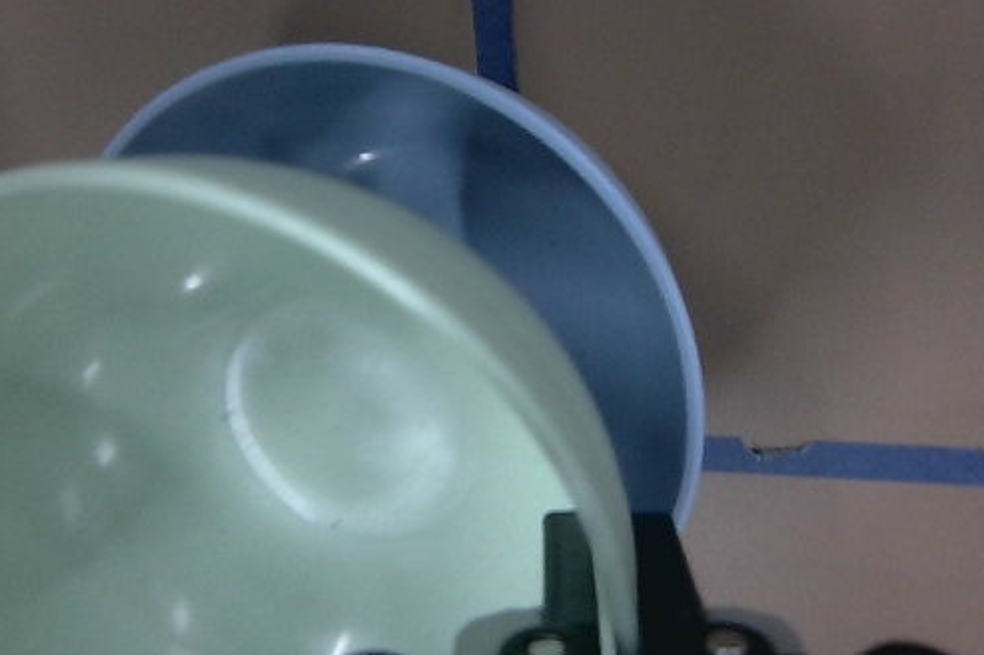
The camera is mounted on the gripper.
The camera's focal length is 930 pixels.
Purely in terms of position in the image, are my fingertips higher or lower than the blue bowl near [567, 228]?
Lower.

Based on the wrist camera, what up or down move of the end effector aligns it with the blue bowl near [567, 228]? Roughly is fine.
Up 5cm.

